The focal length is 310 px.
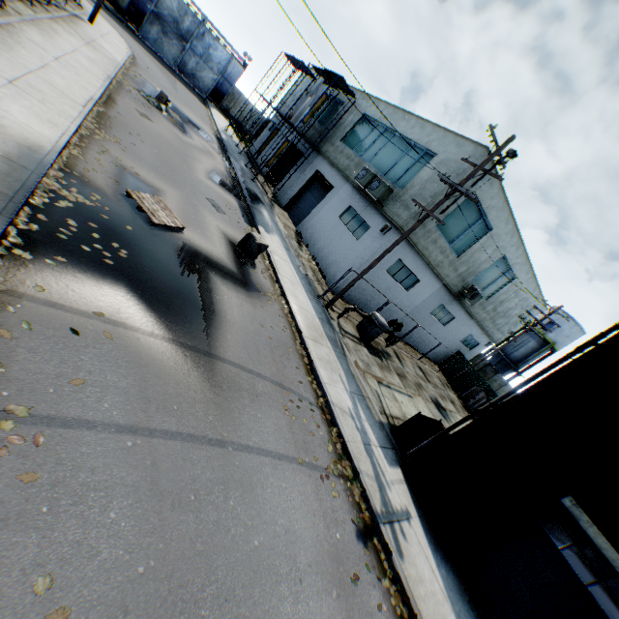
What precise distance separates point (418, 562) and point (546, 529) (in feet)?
10.2

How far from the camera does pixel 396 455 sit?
9594 mm

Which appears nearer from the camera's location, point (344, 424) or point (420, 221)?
point (344, 424)

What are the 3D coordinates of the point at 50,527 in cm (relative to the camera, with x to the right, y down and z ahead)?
(-264, 222, 315)

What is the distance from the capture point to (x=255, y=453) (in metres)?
5.80

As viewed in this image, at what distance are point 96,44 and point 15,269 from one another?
19336 mm

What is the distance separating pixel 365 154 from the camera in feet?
66.4

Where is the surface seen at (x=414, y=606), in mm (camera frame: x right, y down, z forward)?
(1973, 5593, 5820)

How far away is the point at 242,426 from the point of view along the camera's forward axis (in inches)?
237

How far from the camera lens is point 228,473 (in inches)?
200

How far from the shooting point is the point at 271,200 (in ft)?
76.4

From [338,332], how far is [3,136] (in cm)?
1151

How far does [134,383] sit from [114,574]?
8.00 feet

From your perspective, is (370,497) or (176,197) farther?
(176,197)

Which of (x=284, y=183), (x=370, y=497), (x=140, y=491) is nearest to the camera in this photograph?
(x=140, y=491)

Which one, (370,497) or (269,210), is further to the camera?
(269,210)

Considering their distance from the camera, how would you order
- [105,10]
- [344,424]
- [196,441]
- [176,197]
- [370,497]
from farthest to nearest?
[105,10] → [176,197] → [344,424] → [370,497] → [196,441]

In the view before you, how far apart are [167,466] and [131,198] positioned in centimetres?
755

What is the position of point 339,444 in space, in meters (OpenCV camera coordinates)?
(0.79, 3.49, 8.00)

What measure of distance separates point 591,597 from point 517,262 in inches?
748

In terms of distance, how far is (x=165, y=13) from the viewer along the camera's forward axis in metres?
32.1

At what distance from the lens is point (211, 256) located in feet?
32.8

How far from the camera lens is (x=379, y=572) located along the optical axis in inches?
238
